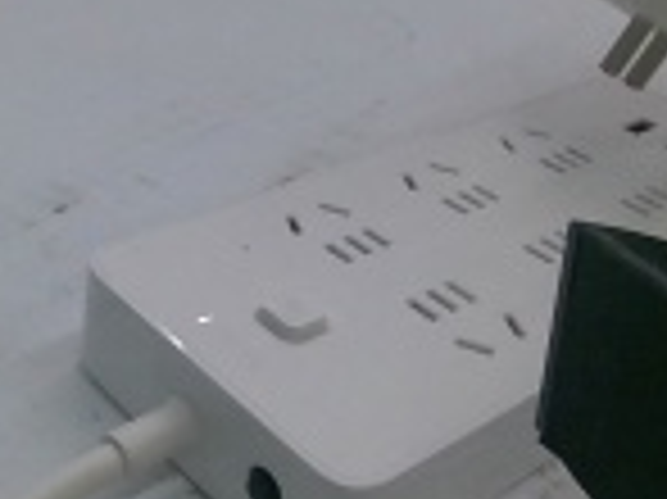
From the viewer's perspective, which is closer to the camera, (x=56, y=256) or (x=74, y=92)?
(x=56, y=256)

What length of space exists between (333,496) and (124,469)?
42 millimetres

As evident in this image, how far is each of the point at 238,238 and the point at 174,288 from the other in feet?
0.090

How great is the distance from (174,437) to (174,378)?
0.039 ft

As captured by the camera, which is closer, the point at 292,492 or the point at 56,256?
the point at 292,492

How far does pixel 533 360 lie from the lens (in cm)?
21.3

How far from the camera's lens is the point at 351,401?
0.191 metres

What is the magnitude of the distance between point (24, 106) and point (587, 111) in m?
0.184

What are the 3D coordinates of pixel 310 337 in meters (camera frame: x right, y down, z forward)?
(-0.005, 0.018, 0.205)

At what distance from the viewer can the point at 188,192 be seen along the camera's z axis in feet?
0.997

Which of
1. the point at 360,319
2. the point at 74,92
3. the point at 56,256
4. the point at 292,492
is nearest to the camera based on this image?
the point at 292,492

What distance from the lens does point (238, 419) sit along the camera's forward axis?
0.185 m

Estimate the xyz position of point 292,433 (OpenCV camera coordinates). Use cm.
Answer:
(-0.8, 3.3, 18.0)

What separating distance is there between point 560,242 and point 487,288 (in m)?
0.032

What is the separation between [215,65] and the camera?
1.282ft

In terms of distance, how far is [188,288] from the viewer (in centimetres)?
21.1

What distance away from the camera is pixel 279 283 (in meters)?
0.220

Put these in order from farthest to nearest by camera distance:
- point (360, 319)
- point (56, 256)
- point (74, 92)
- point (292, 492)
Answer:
point (74, 92)
point (56, 256)
point (360, 319)
point (292, 492)

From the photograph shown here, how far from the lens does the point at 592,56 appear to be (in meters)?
0.458

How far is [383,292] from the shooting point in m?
0.224

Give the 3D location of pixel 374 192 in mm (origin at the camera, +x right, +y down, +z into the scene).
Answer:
(9, -14, 261)

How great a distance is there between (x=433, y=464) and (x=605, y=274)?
0.088m
